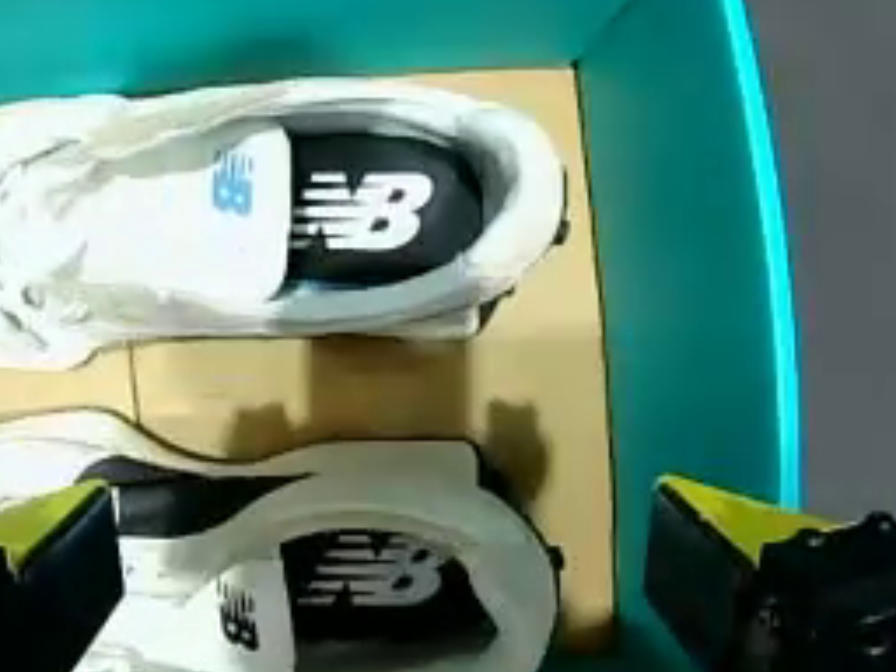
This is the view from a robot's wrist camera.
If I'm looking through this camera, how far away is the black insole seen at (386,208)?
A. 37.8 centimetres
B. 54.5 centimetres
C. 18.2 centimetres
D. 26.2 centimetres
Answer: D.
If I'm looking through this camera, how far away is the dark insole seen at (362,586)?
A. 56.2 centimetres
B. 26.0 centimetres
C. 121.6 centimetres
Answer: B.
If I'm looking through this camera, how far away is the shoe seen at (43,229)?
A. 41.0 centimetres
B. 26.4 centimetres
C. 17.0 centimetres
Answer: B.
